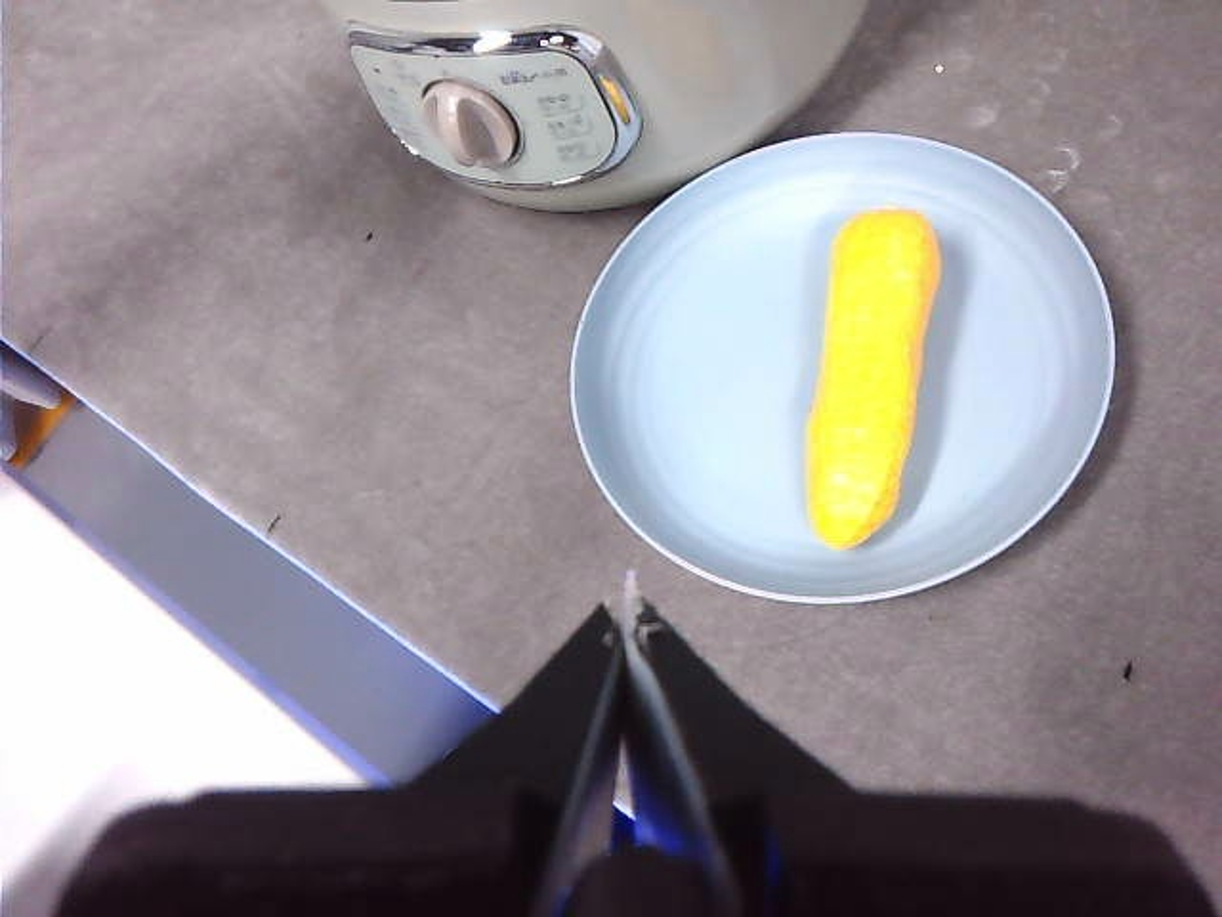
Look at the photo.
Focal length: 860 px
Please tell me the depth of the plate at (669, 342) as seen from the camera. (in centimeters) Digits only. 36.5
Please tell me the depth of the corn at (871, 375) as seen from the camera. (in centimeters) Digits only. 30.3
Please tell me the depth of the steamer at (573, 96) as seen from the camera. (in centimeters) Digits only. 31.5
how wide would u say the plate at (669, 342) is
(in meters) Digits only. 0.198
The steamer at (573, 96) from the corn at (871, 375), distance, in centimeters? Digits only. 14.8
